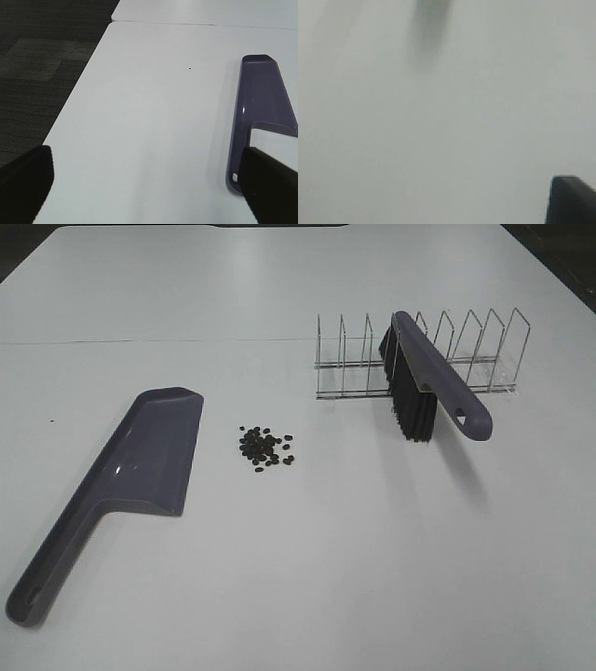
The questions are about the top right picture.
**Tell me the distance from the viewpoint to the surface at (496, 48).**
Around 45.8 centimeters

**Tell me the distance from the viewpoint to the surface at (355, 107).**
Around 41.8 centimeters

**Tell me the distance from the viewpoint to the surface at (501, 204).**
Around 37.6 centimeters

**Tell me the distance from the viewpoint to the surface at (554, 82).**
Around 43.8 centimeters

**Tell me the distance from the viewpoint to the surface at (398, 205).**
Around 37.2 centimeters

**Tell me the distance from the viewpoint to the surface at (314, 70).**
Around 43.9 centimeters

